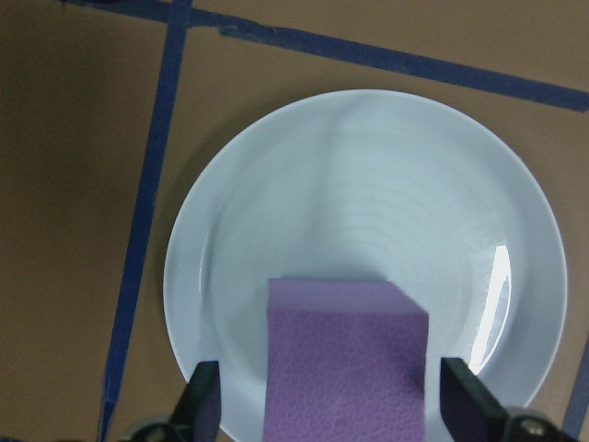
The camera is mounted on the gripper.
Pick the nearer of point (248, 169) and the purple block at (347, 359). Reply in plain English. Should be the purple block at (347, 359).
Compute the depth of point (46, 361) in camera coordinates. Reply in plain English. Around 23.0cm.
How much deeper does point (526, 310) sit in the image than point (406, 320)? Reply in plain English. Roughly 5.4cm farther from the camera.
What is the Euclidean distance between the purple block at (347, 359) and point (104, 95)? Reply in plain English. They're about 17.5cm apart.
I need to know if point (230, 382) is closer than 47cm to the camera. yep
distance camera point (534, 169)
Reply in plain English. I'd estimate 21.4cm.
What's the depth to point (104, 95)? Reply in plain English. I'd say 21.7cm.
